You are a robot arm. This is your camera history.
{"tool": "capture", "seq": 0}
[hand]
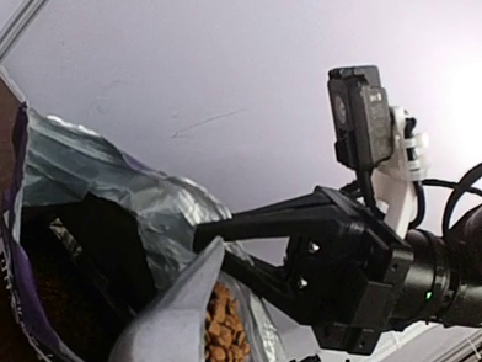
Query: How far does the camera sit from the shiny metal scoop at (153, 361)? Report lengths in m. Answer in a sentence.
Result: The estimated depth of the shiny metal scoop at (153, 361) from the camera is 0.094m.
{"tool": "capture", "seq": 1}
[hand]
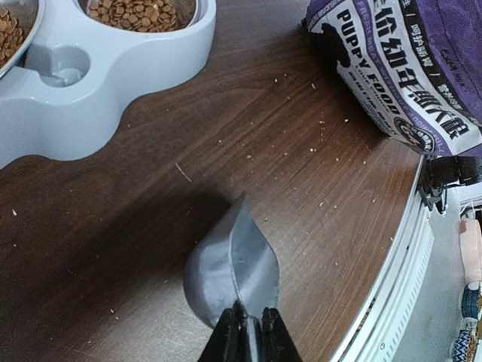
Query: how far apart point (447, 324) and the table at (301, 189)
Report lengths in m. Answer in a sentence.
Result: The vector from point (447, 324) to the table at (301, 189) has a length of 0.546m.
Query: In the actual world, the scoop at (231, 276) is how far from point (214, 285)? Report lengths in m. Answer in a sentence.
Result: A string stretched from the scoop at (231, 276) to point (214, 285) would measure 0.009m.
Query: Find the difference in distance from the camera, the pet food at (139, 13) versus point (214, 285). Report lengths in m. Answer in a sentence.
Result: Measured from the camera, the pet food at (139, 13) sits behind point (214, 285) by 0.074m.
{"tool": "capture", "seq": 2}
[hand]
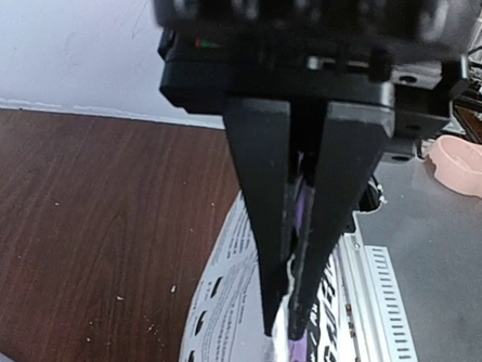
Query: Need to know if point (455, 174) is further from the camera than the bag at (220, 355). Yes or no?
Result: yes
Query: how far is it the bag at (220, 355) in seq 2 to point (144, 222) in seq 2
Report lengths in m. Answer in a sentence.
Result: The distance separating the bag at (220, 355) in seq 2 and point (144, 222) in seq 2 is roughly 0.379m.
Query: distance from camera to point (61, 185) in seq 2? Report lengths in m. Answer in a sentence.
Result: The range from the camera to point (61, 185) in seq 2 is 0.547m.
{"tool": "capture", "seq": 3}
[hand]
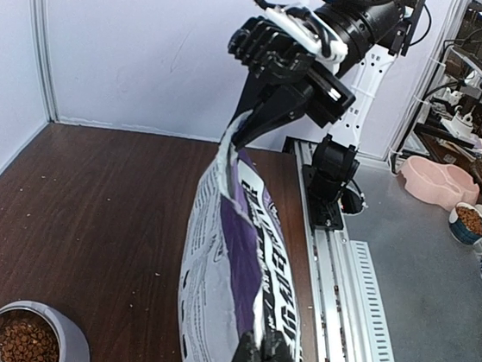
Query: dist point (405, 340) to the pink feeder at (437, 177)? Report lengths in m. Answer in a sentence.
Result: The straight-line distance between point (405, 340) and the pink feeder at (437, 177) is 0.498m.
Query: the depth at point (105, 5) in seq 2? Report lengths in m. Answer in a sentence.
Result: The depth of point (105, 5) in seq 2 is 0.617m.
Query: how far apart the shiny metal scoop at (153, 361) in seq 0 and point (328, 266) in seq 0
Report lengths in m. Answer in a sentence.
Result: A string stretched from the shiny metal scoop at (153, 361) in seq 0 to point (328, 266) in seq 0 would measure 0.135m.
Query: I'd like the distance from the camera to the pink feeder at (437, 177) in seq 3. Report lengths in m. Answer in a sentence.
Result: The camera sees the pink feeder at (437, 177) in seq 3 at a depth of 0.679m.
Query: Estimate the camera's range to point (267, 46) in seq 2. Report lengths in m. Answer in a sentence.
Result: Along the camera's viewing axis, point (267, 46) in seq 2 is 0.103m out.
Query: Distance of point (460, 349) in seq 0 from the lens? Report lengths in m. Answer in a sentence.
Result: Seen from the camera, point (460, 349) in seq 0 lies at a depth of 0.652m.
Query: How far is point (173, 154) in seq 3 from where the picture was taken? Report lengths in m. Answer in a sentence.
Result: By my estimate, point (173, 154) in seq 3 is 0.668m from the camera.
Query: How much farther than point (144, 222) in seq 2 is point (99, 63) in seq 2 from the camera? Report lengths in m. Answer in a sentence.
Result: Point (99, 63) in seq 2 is farther from the camera than point (144, 222) in seq 2 by 0.179m.
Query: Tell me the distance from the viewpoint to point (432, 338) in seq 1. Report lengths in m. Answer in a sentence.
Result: Point (432, 338) in seq 1 is at a depth of 0.352m.
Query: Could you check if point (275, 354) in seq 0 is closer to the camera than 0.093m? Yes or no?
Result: no
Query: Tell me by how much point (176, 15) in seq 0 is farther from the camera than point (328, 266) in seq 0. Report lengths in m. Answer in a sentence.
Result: The depth gap between point (328, 266) in seq 0 and the farther point (176, 15) in seq 0 is 0.454m.
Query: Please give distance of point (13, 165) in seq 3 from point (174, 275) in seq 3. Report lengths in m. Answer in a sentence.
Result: distance from point (13, 165) in seq 3 to point (174, 275) in seq 3 is roughly 0.503m
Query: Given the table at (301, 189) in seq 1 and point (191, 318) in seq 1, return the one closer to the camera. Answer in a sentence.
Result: Between the table at (301, 189) in seq 1 and point (191, 318) in seq 1, the one closer to the camera is point (191, 318) in seq 1.
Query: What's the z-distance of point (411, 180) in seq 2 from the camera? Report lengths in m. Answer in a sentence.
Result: The range from the camera to point (411, 180) in seq 2 is 0.677m.
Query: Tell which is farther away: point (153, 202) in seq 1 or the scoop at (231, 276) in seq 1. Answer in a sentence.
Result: Between the scoop at (231, 276) in seq 1 and point (153, 202) in seq 1, the one that lies farther from the camera is point (153, 202) in seq 1.
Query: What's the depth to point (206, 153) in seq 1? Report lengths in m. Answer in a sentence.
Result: Relative to the camera, point (206, 153) in seq 1 sits at a depth of 0.206m.
